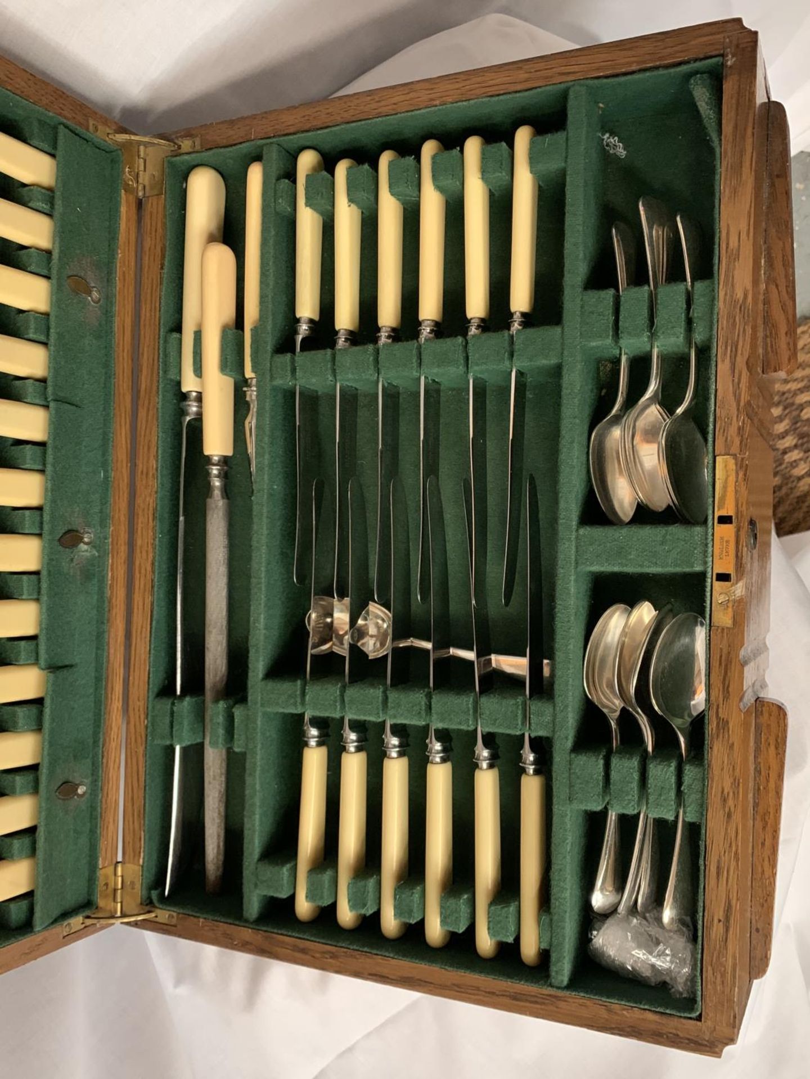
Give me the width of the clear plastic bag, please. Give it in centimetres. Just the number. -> 3.5
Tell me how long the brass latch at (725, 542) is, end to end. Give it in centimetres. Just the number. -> 8.1
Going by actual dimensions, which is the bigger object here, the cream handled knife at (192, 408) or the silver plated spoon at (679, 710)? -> cream handled knife
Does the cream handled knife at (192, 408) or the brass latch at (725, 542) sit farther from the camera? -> cream handled knife
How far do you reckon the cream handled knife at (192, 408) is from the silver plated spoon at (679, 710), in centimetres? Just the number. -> 32.3
